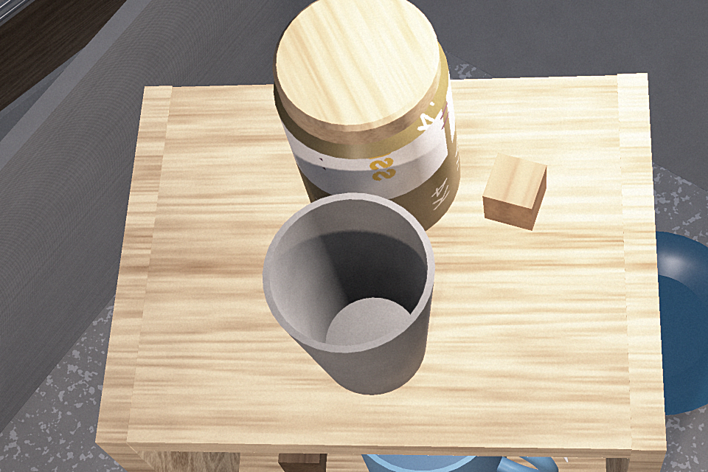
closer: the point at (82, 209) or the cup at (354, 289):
the cup at (354, 289)
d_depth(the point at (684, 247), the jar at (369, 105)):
0.80 m
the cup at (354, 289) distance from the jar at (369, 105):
0.11 m
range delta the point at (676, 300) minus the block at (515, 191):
0.72 m
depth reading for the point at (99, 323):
1.40 m
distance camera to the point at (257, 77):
1.42 m
